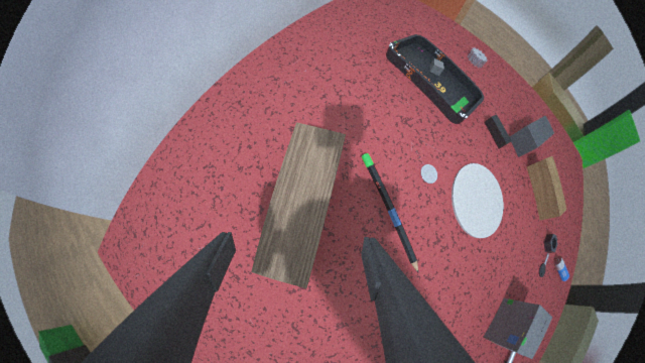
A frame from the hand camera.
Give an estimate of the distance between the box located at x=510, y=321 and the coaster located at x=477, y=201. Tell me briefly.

About 18.0 cm, straight-line.

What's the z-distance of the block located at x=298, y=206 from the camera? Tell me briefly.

Looks like 15.8 cm.

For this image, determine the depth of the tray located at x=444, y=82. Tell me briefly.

Around 28.2 cm.

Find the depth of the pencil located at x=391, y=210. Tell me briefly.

The depth is 21.7 cm.

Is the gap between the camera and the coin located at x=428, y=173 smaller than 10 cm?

nope

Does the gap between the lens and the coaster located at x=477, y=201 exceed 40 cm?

nope

